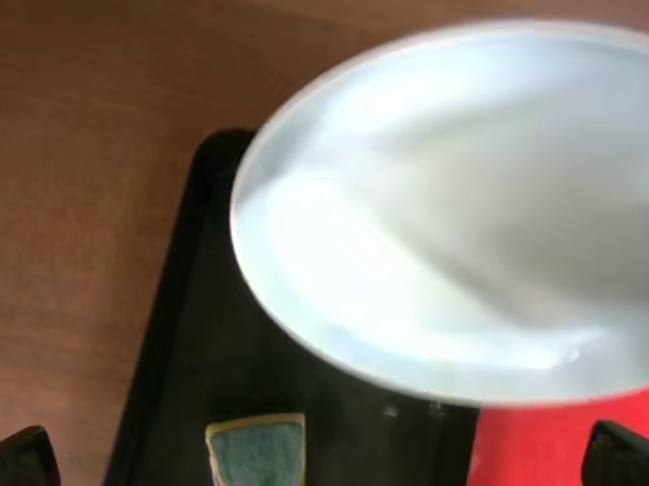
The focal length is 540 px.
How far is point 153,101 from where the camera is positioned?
357 mm

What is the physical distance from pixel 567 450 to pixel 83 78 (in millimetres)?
393

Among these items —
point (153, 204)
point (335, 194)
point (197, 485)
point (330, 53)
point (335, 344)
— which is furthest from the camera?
point (330, 53)

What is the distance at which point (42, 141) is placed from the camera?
13.56 inches

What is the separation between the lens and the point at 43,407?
309 millimetres

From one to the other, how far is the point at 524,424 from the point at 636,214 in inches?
7.92

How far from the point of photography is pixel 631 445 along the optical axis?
81mm

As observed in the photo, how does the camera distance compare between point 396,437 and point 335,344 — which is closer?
point 335,344

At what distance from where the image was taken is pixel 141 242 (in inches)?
13.22

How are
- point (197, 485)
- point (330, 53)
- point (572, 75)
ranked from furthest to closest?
point (330, 53) → point (197, 485) → point (572, 75)

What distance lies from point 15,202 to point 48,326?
8.1cm

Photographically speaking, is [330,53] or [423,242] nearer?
[423,242]

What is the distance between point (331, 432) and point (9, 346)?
198 millimetres

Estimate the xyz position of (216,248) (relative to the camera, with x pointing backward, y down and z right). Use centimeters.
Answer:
(-33.5, 0.4, -6.7)

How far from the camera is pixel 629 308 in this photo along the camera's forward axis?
21.8cm

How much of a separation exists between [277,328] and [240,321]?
0.023 metres

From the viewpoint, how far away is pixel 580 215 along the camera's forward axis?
7.03 inches

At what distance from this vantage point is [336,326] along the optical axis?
0.240 meters

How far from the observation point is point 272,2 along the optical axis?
383 millimetres

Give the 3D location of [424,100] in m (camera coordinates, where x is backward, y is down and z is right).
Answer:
(-0.145, -0.038, 0.027)

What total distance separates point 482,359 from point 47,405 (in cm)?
24.7

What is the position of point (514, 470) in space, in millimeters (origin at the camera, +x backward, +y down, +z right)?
(-324, 140, 117)

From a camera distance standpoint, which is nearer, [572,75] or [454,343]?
[572,75]
